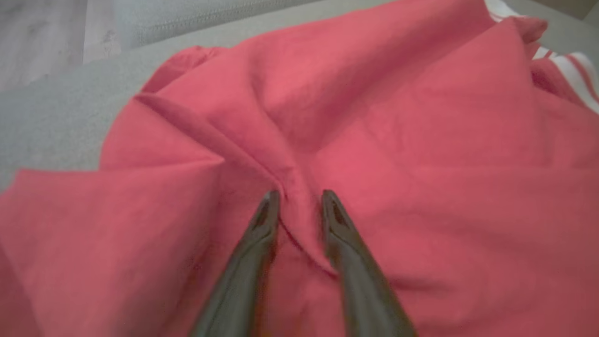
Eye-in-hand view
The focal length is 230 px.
Prompt: Which one's nearer, pixel column 347, row 84 or pixel column 273, row 138? Tell me briefly.
Response: pixel column 273, row 138

Prompt: Work out how far pixel column 431, row 147 is from the camera's viewpoint. Tell me briefly.
Response: It's roughly 123 mm from the lens.

Prompt: Estimate the camera's range to pixel column 284, row 138. Tell me briefly.
Response: I'd say 111 mm.

Prompt: What's the range from the camera to pixel column 503, row 52? Tell me briefly.
Response: Roughly 144 mm.

Prompt: So how far away from us is pixel column 490, row 137 in this picture? Tell me briefly.
Response: 123 mm, roughly.

